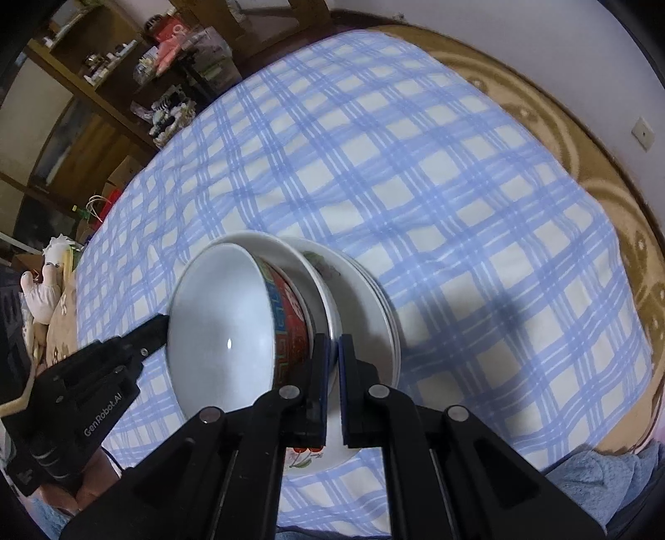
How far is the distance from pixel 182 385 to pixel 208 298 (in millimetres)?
67

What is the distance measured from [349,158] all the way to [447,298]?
6.17 inches

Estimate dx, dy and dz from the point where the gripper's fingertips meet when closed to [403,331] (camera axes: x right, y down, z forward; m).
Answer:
(0.050, 0.003, 0.045)

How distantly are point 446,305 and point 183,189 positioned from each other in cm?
35.2

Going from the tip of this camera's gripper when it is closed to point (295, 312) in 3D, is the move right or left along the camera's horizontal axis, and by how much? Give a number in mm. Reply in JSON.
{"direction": "left", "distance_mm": 19}

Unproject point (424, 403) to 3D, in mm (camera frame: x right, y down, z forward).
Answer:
(67, 93, 162)

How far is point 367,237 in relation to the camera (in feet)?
0.652

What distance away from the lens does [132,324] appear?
0.284 metres

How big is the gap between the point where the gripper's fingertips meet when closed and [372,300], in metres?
0.053

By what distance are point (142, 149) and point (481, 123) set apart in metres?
1.542

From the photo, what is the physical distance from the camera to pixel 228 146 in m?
0.305

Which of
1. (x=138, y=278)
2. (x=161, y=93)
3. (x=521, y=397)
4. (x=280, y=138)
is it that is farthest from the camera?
(x=161, y=93)

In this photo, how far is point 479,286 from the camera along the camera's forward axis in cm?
16.7

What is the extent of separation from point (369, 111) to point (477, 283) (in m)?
0.207

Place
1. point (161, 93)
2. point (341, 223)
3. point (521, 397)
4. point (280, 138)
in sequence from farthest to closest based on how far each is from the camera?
point (161, 93) > point (280, 138) > point (341, 223) > point (521, 397)

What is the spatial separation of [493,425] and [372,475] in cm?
10.3

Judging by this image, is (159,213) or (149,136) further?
(149,136)

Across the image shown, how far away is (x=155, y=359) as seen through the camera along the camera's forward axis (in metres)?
0.257

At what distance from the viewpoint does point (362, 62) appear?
267 mm

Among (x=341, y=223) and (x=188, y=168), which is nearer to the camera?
(x=341, y=223)

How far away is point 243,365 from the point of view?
162mm

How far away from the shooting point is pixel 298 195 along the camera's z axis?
0.235 m

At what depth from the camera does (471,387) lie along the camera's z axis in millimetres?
149

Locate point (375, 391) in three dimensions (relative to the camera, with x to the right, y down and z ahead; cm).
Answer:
(1.4, 3.8, 7.8)

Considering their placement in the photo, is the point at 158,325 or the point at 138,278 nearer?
the point at 158,325

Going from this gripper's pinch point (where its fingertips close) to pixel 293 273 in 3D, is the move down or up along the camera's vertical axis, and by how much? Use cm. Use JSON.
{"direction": "up", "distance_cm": 3.7}

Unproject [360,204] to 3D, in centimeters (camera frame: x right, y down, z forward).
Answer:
(2.5, -6.1, 21.4)
